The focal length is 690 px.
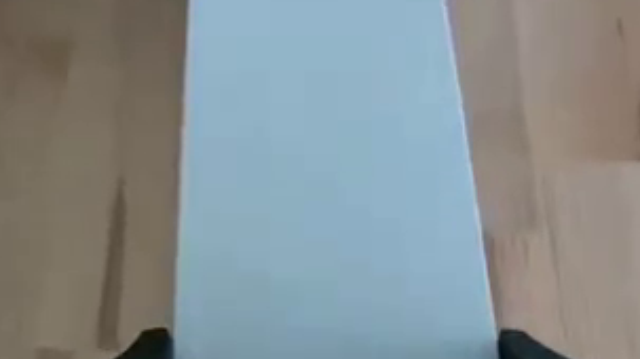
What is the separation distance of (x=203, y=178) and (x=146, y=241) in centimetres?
6.8

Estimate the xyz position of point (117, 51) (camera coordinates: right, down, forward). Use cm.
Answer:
(-6.0, -3.7, 20.2)

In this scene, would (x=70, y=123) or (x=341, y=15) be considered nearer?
(x=341, y=15)

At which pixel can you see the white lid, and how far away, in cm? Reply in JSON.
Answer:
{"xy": [324, 184], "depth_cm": 11.8}

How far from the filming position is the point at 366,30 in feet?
0.443

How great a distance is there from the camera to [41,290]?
170 millimetres

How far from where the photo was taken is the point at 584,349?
174 millimetres

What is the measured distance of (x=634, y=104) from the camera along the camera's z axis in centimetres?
20.6

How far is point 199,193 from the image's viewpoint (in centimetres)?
11.5

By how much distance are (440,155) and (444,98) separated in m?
0.012

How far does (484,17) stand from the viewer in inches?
8.48

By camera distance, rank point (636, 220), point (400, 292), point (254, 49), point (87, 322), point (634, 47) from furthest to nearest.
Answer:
point (634, 47) → point (636, 220) → point (87, 322) → point (254, 49) → point (400, 292)

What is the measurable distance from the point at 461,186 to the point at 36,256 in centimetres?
11.4

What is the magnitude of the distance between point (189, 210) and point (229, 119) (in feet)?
0.063

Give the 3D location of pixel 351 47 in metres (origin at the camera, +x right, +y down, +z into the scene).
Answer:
(0.006, -0.025, 0.133)

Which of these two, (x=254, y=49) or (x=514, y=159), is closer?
(x=254, y=49)

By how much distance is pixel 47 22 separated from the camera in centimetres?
20.5

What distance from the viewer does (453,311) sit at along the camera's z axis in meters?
0.108
